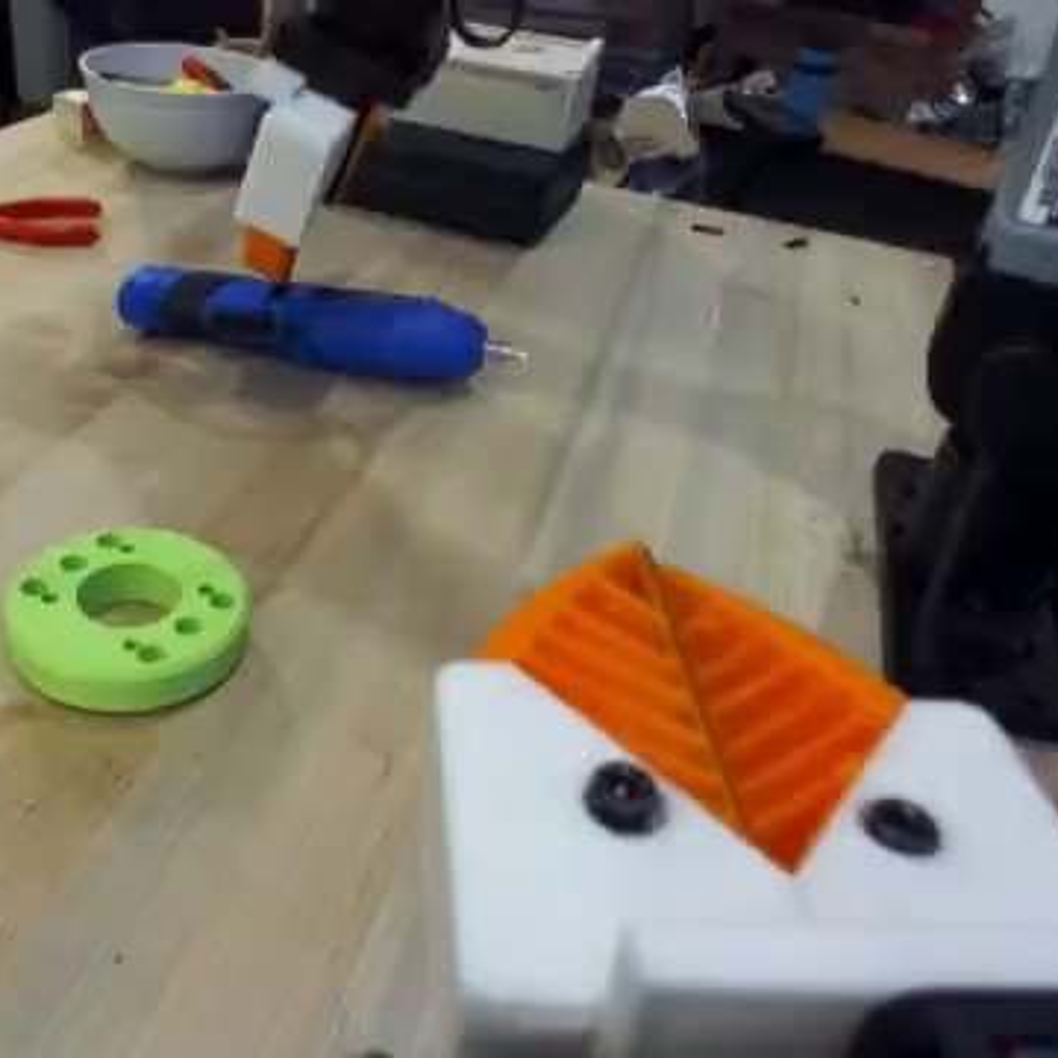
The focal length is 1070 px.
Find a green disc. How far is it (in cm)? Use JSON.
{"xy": [130, 601], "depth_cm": 42.0}
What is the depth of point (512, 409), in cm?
58.8
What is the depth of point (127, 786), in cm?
35.1
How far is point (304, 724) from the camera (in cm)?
38.1
